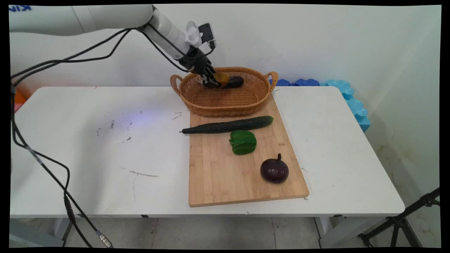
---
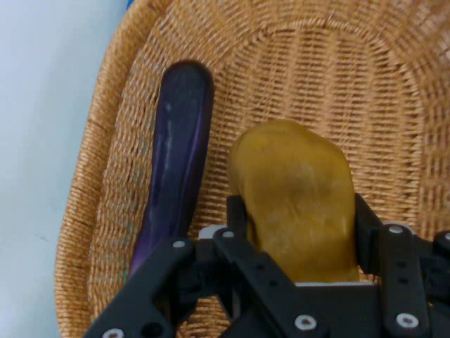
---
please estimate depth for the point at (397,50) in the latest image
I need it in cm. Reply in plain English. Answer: I'd estimate 29.2 centimetres.
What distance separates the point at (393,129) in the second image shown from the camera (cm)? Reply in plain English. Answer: The depth is 28.4 centimetres.
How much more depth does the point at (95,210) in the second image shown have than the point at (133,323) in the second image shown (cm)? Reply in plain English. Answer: 18.5 centimetres more distance.
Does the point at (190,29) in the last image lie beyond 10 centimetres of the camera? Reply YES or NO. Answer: YES
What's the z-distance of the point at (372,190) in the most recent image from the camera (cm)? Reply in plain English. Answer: I'd estimate 27.9 centimetres.
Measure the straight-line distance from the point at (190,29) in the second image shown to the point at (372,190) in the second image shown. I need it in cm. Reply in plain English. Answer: The distance is about 16.7 centimetres.
